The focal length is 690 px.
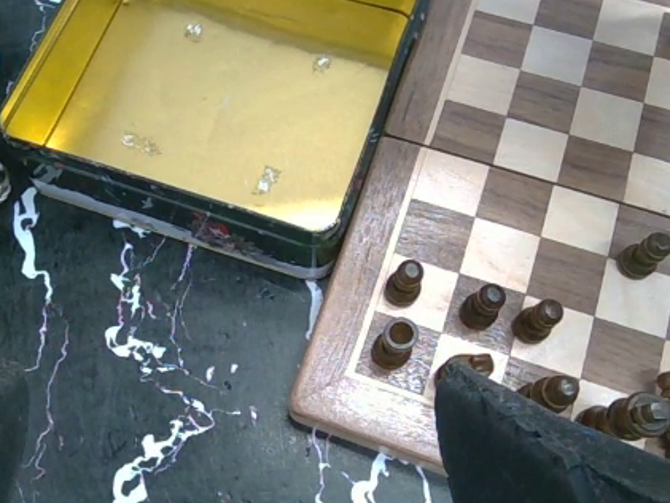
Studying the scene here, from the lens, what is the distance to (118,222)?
1.144ft

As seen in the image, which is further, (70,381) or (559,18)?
(559,18)

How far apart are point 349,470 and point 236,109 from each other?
0.197m

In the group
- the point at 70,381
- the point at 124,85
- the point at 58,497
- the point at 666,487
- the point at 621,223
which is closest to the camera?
the point at 666,487

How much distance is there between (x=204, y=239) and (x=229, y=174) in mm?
42

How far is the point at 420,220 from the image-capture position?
332mm

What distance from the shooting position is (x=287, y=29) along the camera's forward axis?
0.398 m

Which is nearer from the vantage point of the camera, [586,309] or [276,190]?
[586,309]

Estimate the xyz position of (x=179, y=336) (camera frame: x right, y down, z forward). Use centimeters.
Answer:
(-7.6, 4.2, 32.8)

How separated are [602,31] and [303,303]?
20.9 cm

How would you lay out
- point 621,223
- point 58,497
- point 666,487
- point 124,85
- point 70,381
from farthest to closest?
point 124,85, point 621,223, point 70,381, point 58,497, point 666,487

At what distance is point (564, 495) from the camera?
0.094 meters

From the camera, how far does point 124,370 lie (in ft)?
1.047

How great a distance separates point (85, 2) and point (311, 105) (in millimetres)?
133

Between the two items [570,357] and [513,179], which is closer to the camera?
[570,357]

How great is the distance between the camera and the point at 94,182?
314 millimetres

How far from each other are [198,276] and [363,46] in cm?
16.1

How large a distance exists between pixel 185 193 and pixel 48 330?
103 mm

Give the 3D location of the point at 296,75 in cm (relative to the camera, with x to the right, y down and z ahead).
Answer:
(-2.2, -9.6, 38.6)

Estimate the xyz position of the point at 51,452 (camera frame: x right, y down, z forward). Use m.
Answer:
(-0.132, 0.094, 0.302)

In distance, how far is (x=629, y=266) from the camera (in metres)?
0.323

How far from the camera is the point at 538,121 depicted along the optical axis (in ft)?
1.171

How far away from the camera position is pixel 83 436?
306 mm
